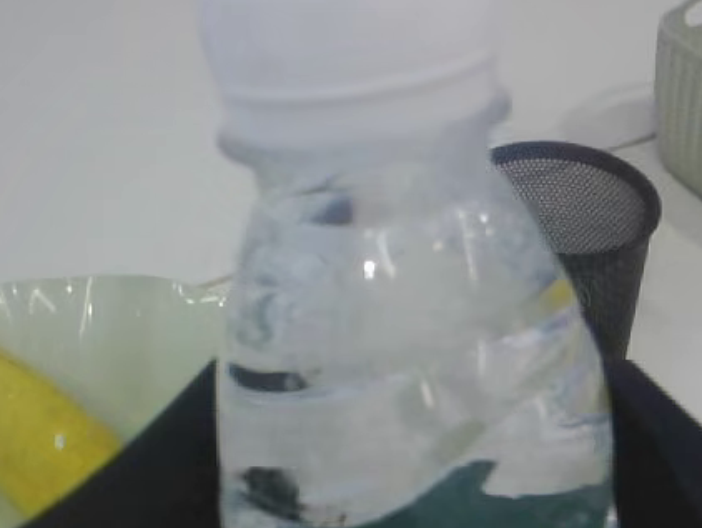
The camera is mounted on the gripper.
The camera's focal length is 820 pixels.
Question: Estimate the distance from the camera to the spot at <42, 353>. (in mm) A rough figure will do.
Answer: ~363 millimeters

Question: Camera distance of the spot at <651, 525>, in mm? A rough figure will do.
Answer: ~92 millimeters

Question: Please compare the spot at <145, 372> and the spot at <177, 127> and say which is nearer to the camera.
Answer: The spot at <145, 372>

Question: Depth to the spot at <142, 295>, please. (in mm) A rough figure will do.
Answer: ~369 millimeters

